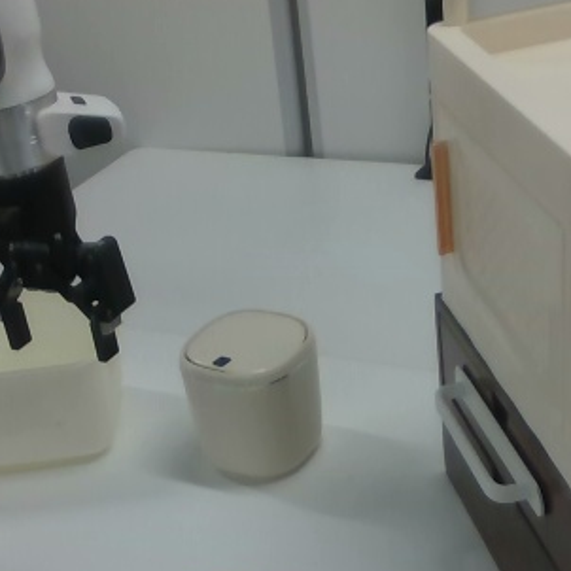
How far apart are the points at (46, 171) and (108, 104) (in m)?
0.07
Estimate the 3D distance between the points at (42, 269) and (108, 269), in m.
0.05
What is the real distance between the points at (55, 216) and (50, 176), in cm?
3.1
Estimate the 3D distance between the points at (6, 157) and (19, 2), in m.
0.11
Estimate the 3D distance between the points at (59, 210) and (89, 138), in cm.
6.1
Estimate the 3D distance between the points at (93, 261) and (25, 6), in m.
0.19
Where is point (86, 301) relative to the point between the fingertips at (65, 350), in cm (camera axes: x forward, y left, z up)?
-5.9, -2.7, 3.6
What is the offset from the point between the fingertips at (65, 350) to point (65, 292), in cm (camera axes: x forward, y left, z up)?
-6.0, -1.1, 4.3
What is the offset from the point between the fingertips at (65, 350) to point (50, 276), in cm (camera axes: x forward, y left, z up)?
-6.2, 0.1, 5.5
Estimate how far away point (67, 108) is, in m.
0.85
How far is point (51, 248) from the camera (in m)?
0.90
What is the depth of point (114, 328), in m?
0.93
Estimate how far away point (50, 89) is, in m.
0.85
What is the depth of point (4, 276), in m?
0.93
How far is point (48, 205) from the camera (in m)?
0.87
